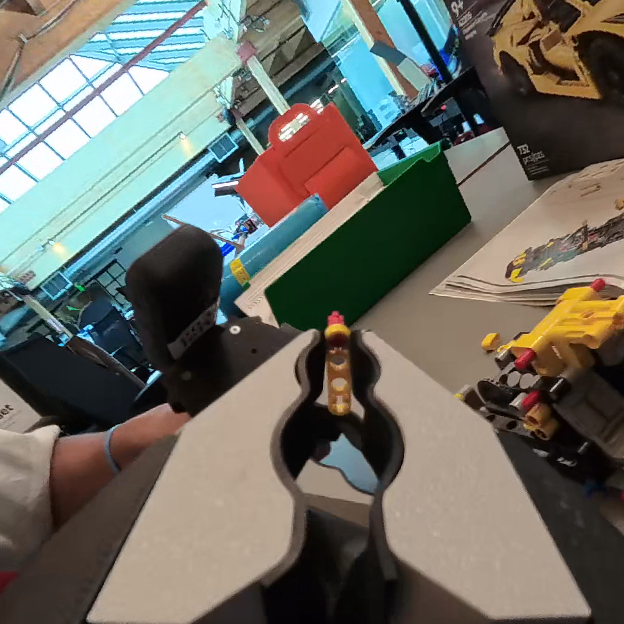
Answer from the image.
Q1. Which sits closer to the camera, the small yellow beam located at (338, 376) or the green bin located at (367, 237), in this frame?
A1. The small yellow beam

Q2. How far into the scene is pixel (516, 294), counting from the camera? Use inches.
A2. Roughly 15.6 inches

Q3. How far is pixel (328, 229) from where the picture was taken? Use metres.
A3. Roughly 0.796 metres

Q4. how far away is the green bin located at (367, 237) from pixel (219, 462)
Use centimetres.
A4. Roughly 54.0 centimetres

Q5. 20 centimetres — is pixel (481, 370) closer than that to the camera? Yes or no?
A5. No

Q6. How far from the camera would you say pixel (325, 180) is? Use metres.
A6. Roughly 1.539 metres

